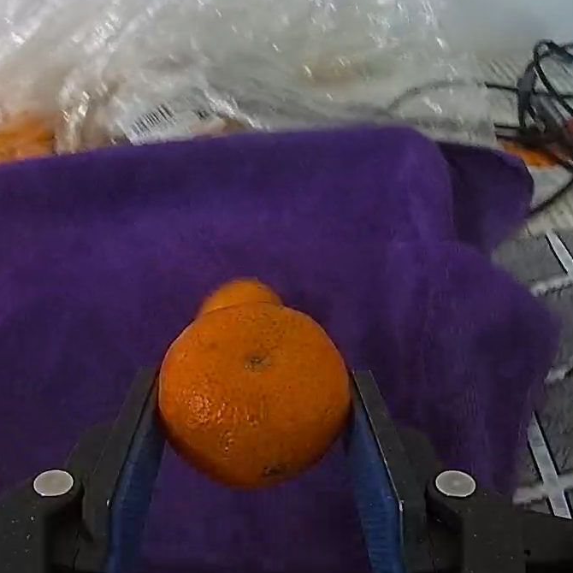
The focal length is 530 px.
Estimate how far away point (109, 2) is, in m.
0.313
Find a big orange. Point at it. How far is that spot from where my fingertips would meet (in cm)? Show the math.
Where the fingertips would meet: at (258, 395), depth: about 12.9 cm
Big orange: at (255, 379), depth: about 10.1 cm
Ahead = object depth - fingertip depth = 10.1 - 12.9 = -2.8 cm
Right of the fingertips: about -0.1 cm
Down from the fingertips: about -1.1 cm
Straight-line distance = sqrt(ahead^2 + right^2 + down^2) = sqrt((-2.8)^2 + (-0.1)^2 + (-1.1)^2) = 3.0 cm
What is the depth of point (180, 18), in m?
0.302
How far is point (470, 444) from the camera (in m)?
0.122
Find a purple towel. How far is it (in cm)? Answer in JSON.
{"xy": [27, 286], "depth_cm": 24.4}
